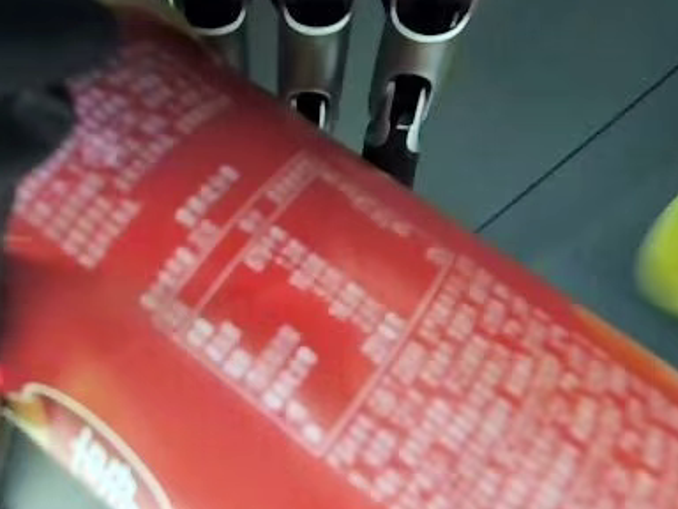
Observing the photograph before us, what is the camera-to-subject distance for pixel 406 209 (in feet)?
0.297

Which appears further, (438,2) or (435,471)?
(438,2)

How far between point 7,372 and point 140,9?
0.214ft

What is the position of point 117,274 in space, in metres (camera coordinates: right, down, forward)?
(-0.031, 0.003, 0.075)

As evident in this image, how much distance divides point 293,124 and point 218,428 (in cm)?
5.0

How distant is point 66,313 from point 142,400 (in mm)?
17

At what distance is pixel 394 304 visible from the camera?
8.0cm

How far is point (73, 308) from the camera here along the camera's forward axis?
7.4 cm

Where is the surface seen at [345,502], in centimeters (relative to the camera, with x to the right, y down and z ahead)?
(0.1, 3.1, 7.0)

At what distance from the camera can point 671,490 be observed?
79mm

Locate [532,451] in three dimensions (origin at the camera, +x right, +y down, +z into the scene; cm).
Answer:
(2.4, 2.5, 7.7)

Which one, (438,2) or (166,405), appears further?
(438,2)

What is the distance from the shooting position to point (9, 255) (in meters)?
0.073

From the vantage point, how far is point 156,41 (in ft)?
0.301

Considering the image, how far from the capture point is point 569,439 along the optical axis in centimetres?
7.9

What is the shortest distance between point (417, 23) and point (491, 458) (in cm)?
7.0

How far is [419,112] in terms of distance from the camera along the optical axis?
0.121 metres

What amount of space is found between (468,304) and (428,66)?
0.162 ft

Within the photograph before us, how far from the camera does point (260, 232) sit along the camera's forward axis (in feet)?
0.261

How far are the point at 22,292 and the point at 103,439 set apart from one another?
24 millimetres
